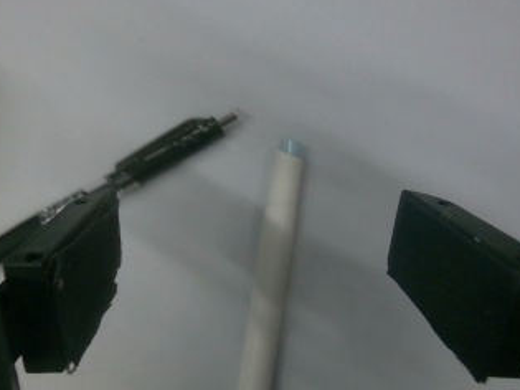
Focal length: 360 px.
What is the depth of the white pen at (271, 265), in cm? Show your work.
Real size: about 1.4 cm
Edges: (257, 263), (291, 268)
Size in the image = sqrt((291 - 257)^2 + (268 - 263)^2) = 34 px
Depth = focal length * real size / size in the image = 360 * 1.4 / 34 = 14.8 cm
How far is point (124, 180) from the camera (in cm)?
15.4
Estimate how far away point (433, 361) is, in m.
0.138
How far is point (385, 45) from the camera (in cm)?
16.7
